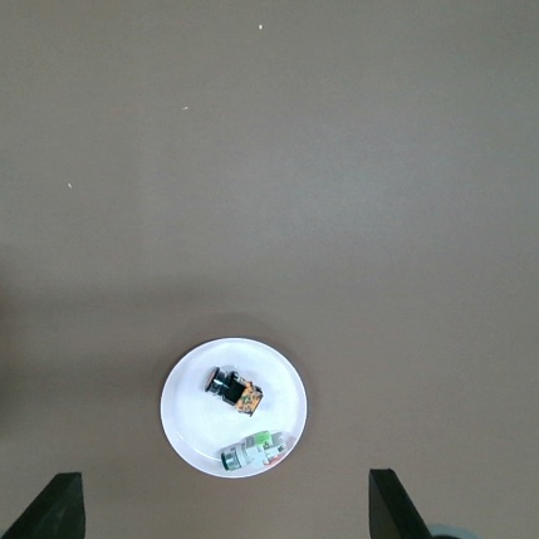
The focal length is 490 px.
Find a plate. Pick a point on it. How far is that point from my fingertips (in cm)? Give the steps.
Where the fingertips would meet: pixel (225, 480), depth ≈ 16.4 cm
Plate: pixel (200, 424), depth ≈ 62.9 cm
Ahead = object depth - fingertip depth = 62.9 - 16.4 = 46.5 cm
Right of the fingertips ≈ -6.3 cm
Down from the fingertips ≈ 9.6 cm
Total distance = sqrt(ahead^2 + right^2 + down^2) = sqrt(46.5^2 + (-6.3)^2 + 9.6^2) = 47.9 cm
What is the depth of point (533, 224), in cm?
61.6
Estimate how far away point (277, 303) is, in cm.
61.7
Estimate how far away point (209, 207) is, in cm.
59.7
